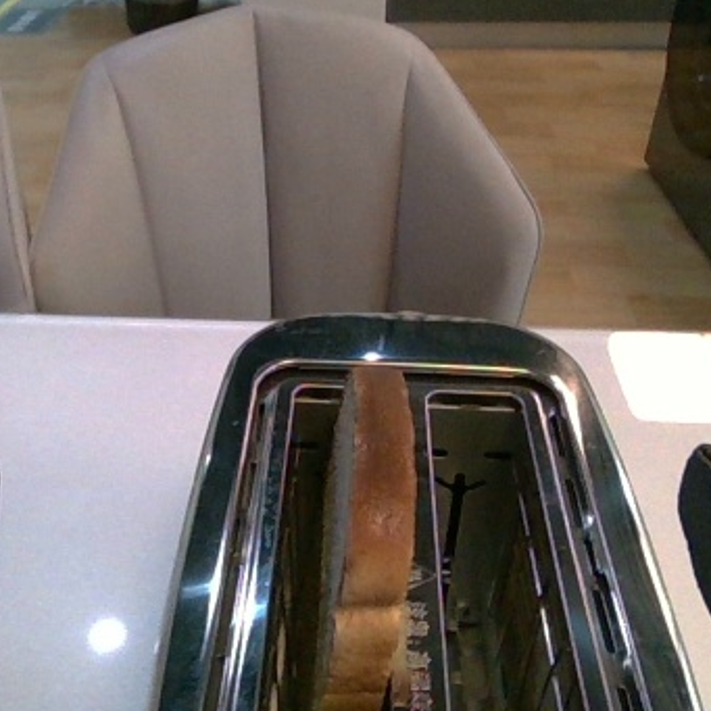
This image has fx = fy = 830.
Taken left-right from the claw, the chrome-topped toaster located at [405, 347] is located 2.0 in to the right.
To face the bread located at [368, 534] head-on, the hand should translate 0.7 in to the right and 4.0 in down.
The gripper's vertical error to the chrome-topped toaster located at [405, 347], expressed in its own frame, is 5.2 in down.
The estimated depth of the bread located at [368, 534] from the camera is 8.9 in.
